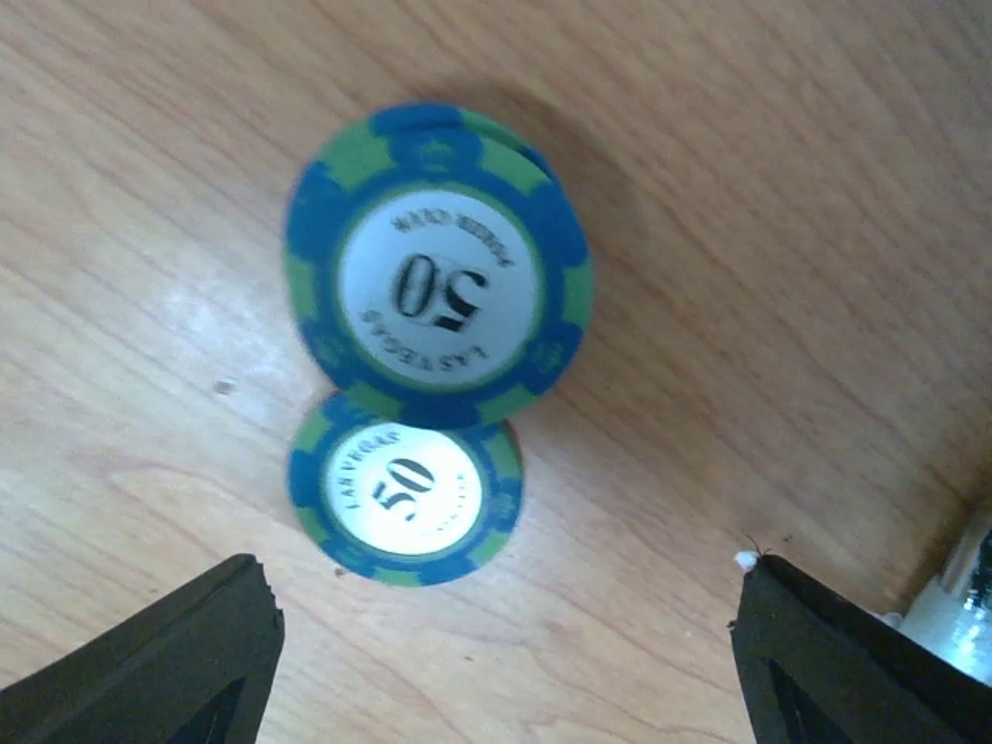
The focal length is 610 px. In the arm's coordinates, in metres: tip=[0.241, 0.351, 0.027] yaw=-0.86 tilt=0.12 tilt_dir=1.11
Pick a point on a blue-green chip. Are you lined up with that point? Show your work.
Blue-green chip: pixel (411, 507)
Where the gripper would land: (506, 549)
Error right in the image ≈ -0.016 m
Error up in the image ≈ 0.007 m
Image right, in the arm's axes = (cos(yaw), sin(yaw)) = (cos(-0.86), sin(-0.86)) = (0.652, -0.758)
Image up, in the arm's axes = (-sin(yaw), cos(yaw)) = (0.758, 0.652)
Move = error right × image right + error up × image up = -0.016 × (0.652, -0.758) + 0.007 × (0.758, 0.652) = (-0.005, 0.017) m
Goal = tip + move = (0.241, 0.351) + (-0.005, 0.017) = (0.236, 0.368) m
Length of the move = √((-0.005)² + 0.017²) = 0.018 m
Lined up (within 0.02 m)? 0.018 < 0.02, so yes
